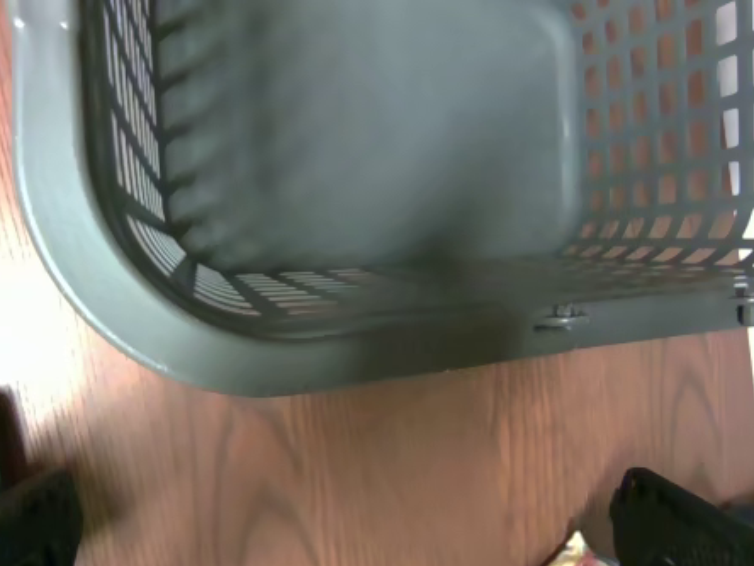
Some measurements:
1. How far forward must the end effector still travel before its fingertips come level with the basket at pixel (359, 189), in centimetres? Round it. Number only.
36
2. Is the basket sitting left or right of the fingertips?
right
